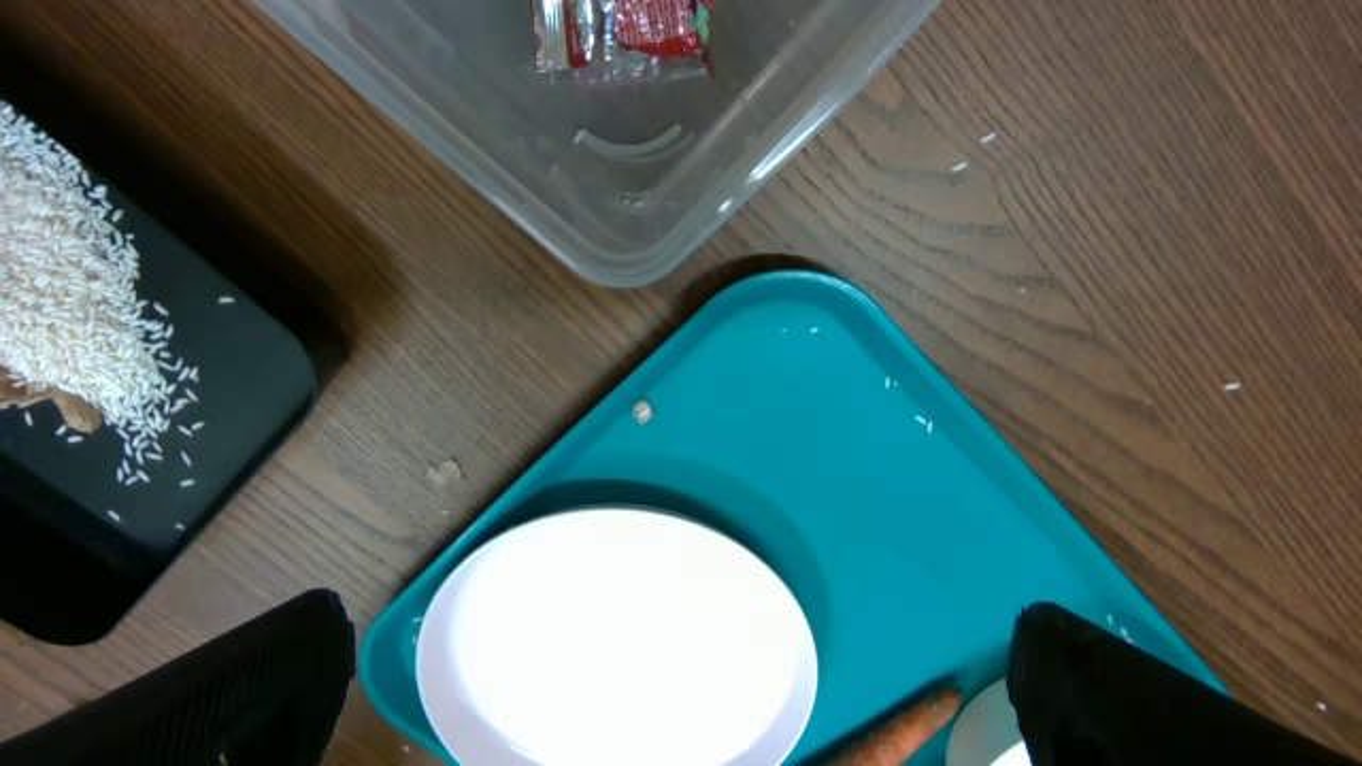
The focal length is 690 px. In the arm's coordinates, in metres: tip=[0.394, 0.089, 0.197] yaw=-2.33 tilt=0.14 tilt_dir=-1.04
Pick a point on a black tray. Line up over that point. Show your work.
Black tray: at (81, 560)
Spot straight below the gripper: (661, 313)
Offset right in the image ≈ -0.267 m
Offset up in the image ≈ -0.117 m
Image right, in the arm's axes = (cos(yaw), sin(yaw)) = (cos(-2.33), sin(-2.33)) = (-0.688, -0.725)
Image up, in the arm's axes = (-sin(yaw), cos(yaw)) = (0.725, -0.688)
Move = offset right × image right + offset up × image up = -0.267 × (-0.688, -0.725) + (-0.117) × (0.725, -0.688) = (0.099, 0.274) m
Goal = tip + move = (0.394, 0.089) + (0.099, 0.274) = (0.493, 0.363) m
Distance to move = √(0.099² + 0.274²) = 0.291 m
Already lined up (within 0.02 m)? 0.291 ≥ 0.02, so no
